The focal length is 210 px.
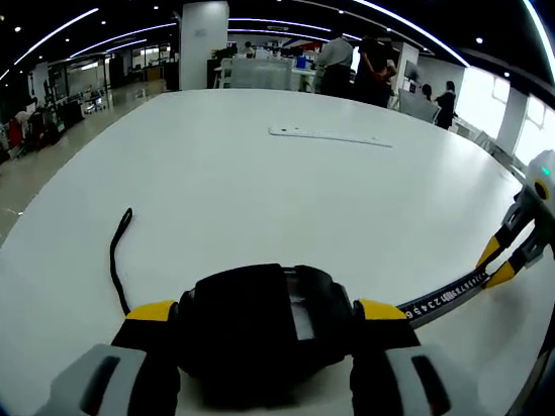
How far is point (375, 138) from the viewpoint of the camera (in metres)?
0.475

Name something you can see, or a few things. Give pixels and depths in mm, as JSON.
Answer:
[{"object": "black tape measure", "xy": [264, 329], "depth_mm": 58}, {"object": "blade", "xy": [446, 298], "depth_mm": 139}]

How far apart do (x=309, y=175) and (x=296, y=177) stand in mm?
22

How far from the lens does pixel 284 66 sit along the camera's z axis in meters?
1.318

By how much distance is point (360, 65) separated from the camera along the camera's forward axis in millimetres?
2114

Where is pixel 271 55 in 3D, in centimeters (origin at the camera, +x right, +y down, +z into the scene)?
(-14.7, -392.4, 444.7)

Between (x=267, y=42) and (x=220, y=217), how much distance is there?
708.9cm

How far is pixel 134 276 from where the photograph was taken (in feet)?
0.468

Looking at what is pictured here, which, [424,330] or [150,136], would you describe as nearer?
[424,330]

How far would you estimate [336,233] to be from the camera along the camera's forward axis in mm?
209

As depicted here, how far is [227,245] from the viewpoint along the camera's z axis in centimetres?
18.3

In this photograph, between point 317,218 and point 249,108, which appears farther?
point 249,108

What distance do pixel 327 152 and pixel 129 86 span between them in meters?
6.029

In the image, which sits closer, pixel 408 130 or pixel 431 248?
pixel 431 248

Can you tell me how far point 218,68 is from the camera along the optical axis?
2.480 meters

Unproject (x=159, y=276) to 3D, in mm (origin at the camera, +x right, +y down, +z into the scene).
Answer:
(-96, 56, 148)

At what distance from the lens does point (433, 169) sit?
0.397 meters

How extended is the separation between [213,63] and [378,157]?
15.824 feet
